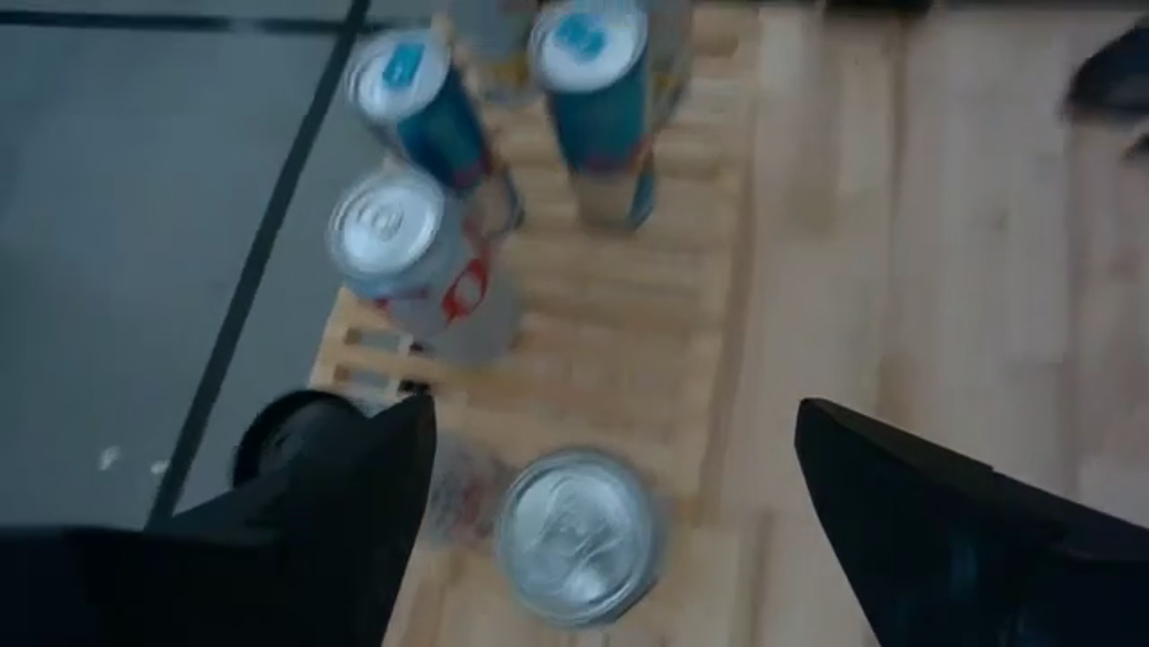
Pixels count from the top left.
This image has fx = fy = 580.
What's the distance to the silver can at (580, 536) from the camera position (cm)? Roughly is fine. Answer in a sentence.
The distance from the camera to the silver can at (580, 536) is 20 cm.

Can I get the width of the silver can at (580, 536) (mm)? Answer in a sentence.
The span of the silver can at (580, 536) from edge to edge is 56 mm.

